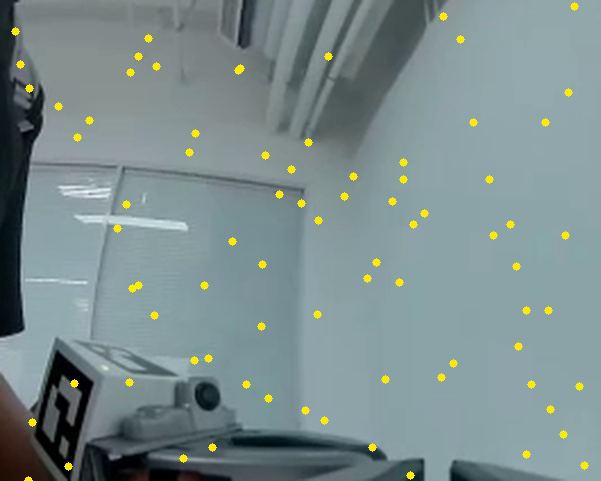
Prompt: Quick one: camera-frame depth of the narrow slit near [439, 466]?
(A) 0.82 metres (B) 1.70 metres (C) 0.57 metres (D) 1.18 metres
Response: A

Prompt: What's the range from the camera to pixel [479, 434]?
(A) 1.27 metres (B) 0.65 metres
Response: B

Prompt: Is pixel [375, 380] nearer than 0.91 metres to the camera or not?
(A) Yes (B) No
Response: B

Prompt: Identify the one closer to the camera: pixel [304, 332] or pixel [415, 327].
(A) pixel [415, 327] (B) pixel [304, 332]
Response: A

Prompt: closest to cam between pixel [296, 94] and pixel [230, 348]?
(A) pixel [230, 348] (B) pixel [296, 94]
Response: A

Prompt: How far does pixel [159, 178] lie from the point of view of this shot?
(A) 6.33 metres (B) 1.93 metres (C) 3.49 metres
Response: B

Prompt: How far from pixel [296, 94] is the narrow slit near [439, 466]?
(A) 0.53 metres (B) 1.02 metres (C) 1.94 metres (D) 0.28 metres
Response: C

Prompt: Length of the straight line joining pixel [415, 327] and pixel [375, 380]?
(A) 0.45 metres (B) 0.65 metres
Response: A

